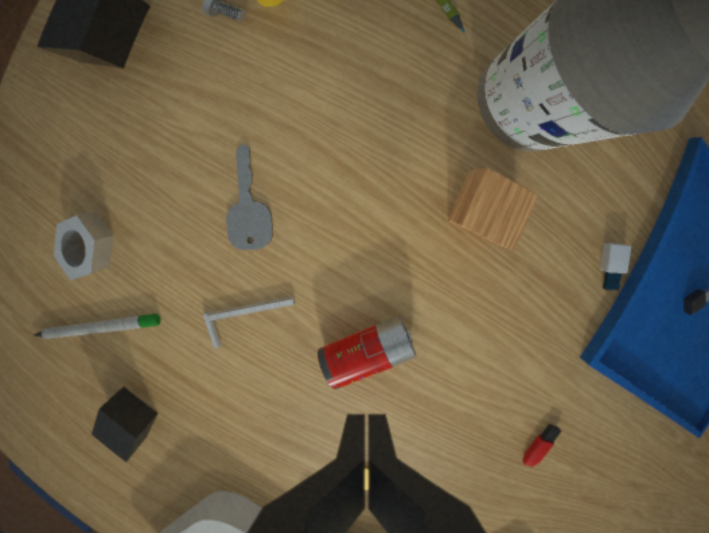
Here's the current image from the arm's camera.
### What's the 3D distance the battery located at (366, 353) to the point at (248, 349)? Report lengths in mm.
79

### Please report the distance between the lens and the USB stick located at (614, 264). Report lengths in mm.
188

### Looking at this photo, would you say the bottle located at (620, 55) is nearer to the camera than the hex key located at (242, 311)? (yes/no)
Yes.

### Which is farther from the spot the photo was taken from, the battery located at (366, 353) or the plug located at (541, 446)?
plug

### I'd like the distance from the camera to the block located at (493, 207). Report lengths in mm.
165

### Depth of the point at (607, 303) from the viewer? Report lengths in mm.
203

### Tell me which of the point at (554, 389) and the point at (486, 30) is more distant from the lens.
point at (554, 389)

